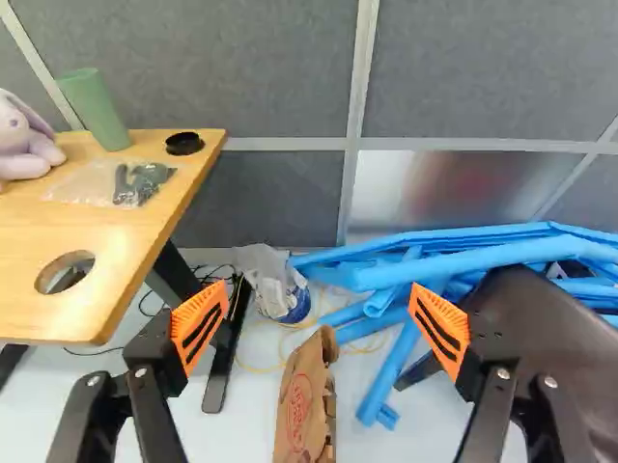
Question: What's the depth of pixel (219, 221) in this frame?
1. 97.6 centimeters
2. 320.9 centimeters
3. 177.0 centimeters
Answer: 1

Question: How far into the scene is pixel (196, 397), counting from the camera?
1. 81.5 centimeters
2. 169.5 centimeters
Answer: 1

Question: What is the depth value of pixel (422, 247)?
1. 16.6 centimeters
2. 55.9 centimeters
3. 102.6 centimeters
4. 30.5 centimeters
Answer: 3

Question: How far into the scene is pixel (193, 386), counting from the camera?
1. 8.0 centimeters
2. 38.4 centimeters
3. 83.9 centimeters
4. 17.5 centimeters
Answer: 3

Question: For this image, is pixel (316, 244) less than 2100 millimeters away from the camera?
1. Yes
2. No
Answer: 1

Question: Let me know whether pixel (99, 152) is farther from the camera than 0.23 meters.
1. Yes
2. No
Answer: 1

